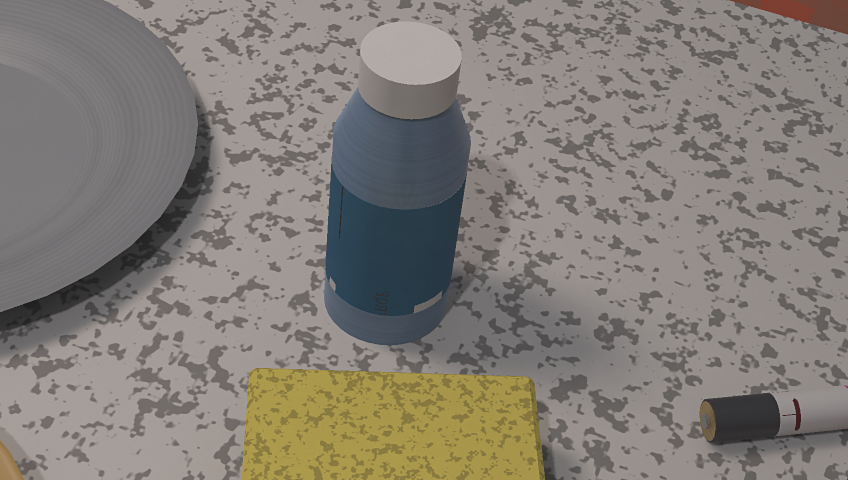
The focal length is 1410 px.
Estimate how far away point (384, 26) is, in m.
0.424
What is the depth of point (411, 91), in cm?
40.8
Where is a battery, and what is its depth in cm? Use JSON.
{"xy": [774, 414], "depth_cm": 45.5}
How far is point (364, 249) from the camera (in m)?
0.447
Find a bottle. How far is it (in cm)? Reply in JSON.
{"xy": [397, 187], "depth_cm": 42.6}
